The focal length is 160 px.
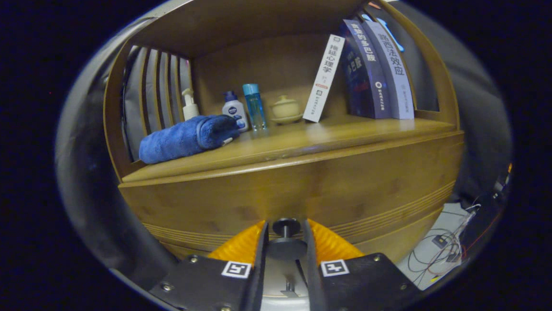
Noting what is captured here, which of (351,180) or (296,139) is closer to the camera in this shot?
(351,180)

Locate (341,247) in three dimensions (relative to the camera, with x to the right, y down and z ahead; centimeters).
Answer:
(4.2, 6.9, 7.9)

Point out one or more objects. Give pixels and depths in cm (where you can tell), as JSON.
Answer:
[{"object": "blue cap", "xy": [230, 96], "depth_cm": 38.9}, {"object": "bench", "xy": [313, 137]}, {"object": "thin white book", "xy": [323, 77], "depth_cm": 26.2}, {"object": "drawer", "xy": [313, 190], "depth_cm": 12.4}, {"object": "slim clear blue bottle", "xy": [254, 106]}, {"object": "pump bottle", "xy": [189, 106], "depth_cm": 37.4}]

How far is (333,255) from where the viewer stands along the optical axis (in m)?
0.07

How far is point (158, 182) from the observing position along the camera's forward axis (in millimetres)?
145

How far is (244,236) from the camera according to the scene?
104mm

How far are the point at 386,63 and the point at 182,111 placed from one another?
50.1 cm

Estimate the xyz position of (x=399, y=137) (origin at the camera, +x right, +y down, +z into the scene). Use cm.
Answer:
(12.3, -2.3, 12.1)

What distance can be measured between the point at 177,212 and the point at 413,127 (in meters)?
0.30

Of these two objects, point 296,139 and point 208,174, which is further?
point 296,139

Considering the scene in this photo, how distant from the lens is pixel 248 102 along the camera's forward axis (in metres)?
0.37

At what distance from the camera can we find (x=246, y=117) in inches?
17.39

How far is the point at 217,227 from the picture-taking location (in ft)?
0.48

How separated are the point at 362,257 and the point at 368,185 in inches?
3.14

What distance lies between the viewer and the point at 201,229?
149mm

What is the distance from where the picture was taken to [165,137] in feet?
0.66

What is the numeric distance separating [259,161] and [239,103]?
319mm

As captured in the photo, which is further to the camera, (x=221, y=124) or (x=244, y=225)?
(x=221, y=124)
